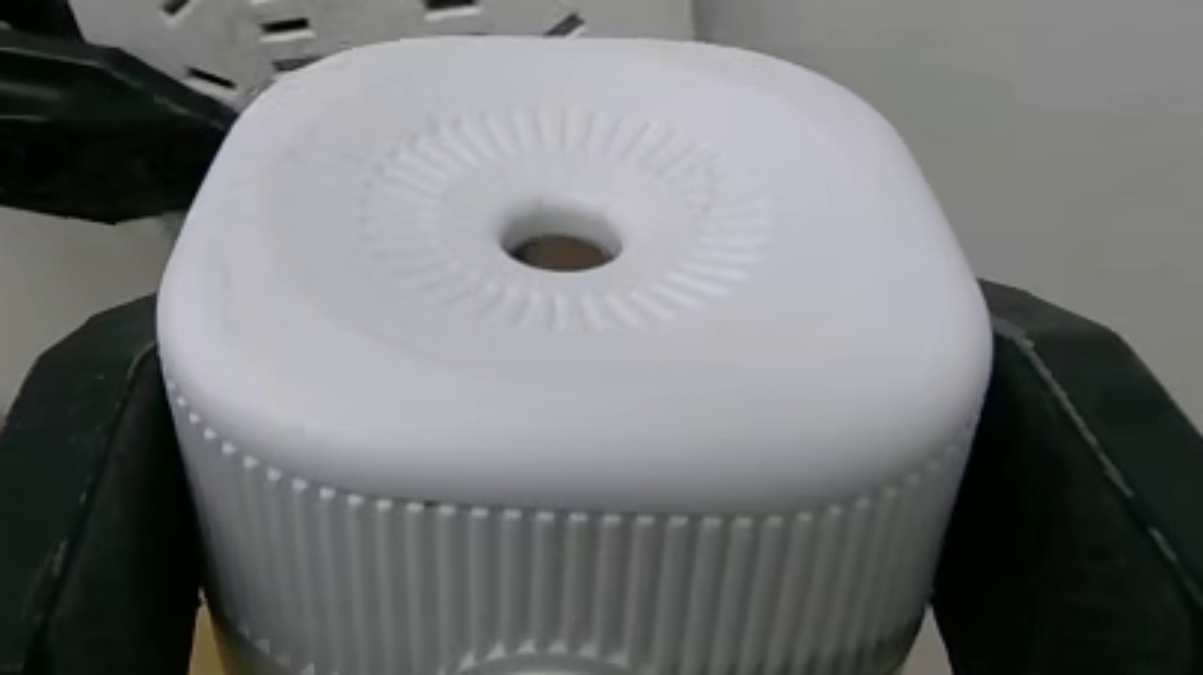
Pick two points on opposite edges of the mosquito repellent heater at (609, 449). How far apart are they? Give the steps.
Actual size ≈ 4.9 cm
Opposite edges: (178, 439), (966, 458)
Size in pixels = sqrt((966 - 178)^2 + (458 - 439)^2) = 788 px
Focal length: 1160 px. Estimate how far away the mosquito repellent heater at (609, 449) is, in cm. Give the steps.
Distance = focal length * actual size / size in pixels = 1160 * 4.9 / 788 = 7.2 cm
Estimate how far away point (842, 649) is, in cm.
7.2
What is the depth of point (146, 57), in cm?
16.8
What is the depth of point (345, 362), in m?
0.069
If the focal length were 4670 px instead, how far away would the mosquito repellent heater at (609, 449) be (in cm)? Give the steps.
Distance = focal length * actual size / size in pixels = 4670 * 4.9 / 788 = 29.0 cm
